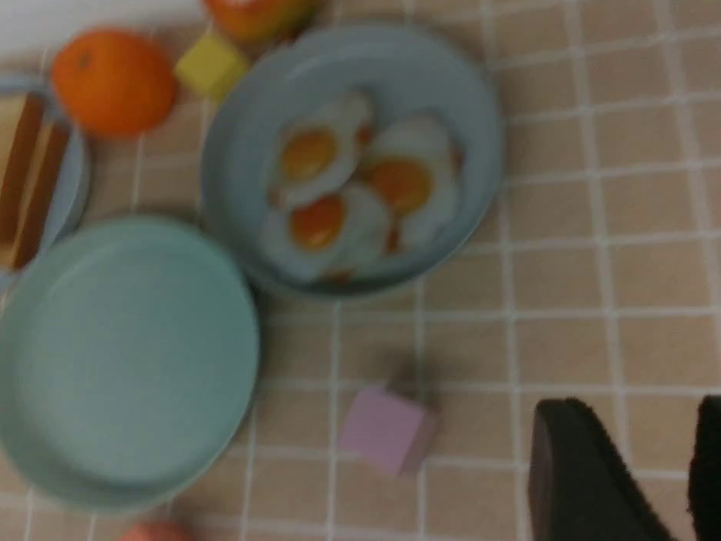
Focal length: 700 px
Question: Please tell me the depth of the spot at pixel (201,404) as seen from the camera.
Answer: 41 cm

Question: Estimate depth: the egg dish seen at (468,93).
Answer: 40 cm

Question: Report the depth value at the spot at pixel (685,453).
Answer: 32 cm

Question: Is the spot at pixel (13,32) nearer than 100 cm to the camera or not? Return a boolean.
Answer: True

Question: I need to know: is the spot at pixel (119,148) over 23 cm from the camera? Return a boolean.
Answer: True

